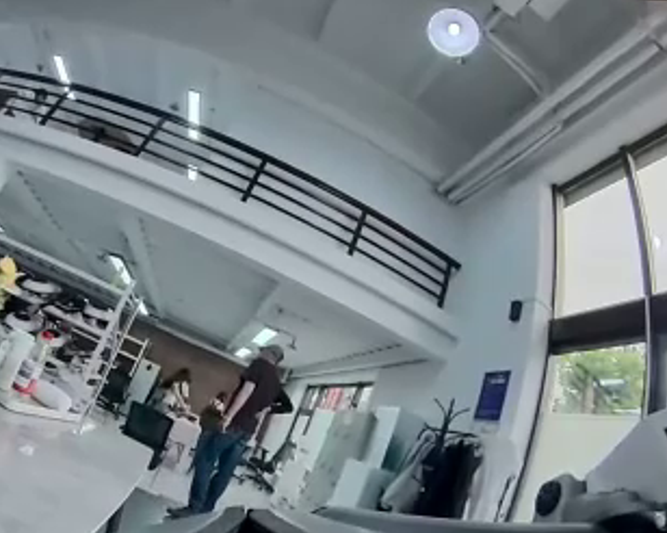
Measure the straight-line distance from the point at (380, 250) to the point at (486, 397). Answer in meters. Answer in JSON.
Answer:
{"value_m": 2.0}
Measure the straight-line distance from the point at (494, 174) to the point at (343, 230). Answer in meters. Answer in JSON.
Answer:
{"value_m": 2.1}
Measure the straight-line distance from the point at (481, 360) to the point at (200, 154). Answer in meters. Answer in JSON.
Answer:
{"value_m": 3.8}
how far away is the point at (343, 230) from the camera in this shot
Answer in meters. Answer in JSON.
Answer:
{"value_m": 4.0}
